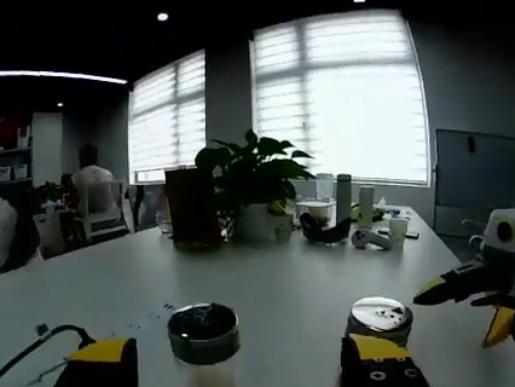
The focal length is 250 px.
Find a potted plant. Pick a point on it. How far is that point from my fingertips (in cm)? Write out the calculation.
Where the fingertips would meet: at (236, 325), depth: about 12.4 cm
Potted plant: at (253, 173), depth: about 77.4 cm
Ahead = object depth - fingertip depth = 77.4 - 12.4 = 65.0 cm
Right of the fingertips: about 4.0 cm
Down from the fingertips: about -21.9 cm
Distance = sqrt(ahead^2 + right^2 + down^2) = sqrt(65.0^2 + 4.0^2 + (-21.9)^2) = 68.7 cm
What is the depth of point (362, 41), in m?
1.73
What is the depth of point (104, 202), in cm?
225.8
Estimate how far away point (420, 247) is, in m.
0.68
